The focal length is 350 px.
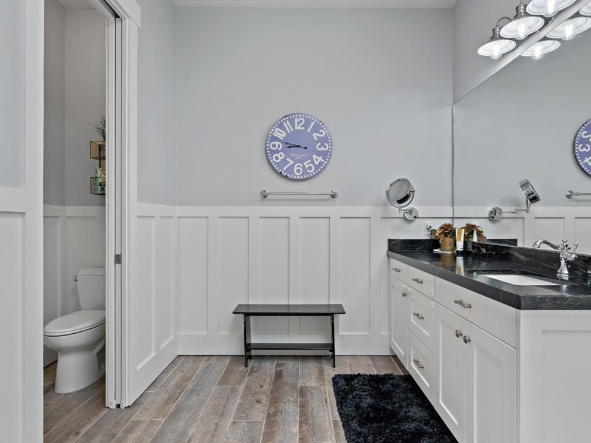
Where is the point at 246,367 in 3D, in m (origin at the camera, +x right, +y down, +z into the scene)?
(-0.36, 1.08, 2.62)

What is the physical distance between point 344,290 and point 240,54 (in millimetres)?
2106

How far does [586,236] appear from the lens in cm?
155

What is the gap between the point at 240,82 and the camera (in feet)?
9.44

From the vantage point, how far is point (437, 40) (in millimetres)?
2854

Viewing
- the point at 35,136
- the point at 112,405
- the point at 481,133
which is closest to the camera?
the point at 35,136

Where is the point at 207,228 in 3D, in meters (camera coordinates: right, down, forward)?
(-0.72, 0.06, 2.89)

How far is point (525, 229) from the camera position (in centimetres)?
201

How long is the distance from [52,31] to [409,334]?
348 cm

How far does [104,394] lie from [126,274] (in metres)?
0.81

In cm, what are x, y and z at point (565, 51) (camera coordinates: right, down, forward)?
(131, -82, 167)

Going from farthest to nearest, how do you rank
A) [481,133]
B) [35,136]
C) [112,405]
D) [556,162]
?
[481,133] > [112,405] > [556,162] > [35,136]

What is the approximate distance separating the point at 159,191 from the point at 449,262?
201 cm

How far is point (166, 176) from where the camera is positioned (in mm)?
2669

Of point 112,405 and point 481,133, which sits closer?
point 112,405

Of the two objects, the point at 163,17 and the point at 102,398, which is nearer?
the point at 102,398

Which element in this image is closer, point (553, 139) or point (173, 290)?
point (553, 139)

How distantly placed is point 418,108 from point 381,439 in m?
2.37

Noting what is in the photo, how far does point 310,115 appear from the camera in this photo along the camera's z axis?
2.85 metres

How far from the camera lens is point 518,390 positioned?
1.12 m

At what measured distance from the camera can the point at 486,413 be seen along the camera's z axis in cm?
132

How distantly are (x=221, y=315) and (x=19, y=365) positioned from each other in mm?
1728

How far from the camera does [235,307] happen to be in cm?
288
